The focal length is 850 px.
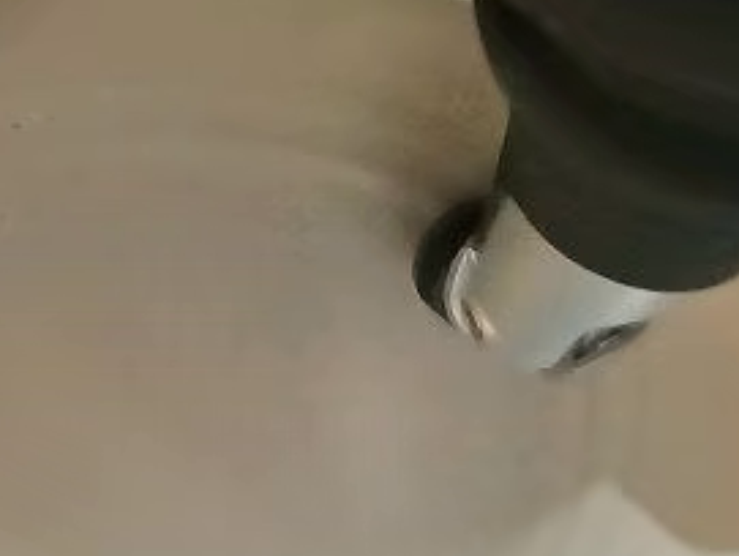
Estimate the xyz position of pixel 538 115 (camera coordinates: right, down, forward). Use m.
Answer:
(0.014, -0.014, 0.074)

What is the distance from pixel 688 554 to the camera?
0.487ft

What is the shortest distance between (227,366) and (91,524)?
33 millimetres

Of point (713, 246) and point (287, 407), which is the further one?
point (287, 407)

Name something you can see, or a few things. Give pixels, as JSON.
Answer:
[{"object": "pale plate", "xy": [1, 442]}]

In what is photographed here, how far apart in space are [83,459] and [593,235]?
9.3cm

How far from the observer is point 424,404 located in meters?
0.149

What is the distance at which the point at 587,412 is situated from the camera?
0.500 feet

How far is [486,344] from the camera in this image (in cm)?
12.1

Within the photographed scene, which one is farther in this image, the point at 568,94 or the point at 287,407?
the point at 287,407

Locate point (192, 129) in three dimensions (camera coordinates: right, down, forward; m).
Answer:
(-0.029, -0.024, 0.136)

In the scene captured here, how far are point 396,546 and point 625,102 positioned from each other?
10.2cm

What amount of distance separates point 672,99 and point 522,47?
0.013m

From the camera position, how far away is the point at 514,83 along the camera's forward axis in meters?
0.074

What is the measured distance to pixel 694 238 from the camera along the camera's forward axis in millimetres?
80

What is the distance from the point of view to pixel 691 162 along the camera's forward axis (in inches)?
2.74

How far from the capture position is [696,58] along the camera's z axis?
0.059 meters
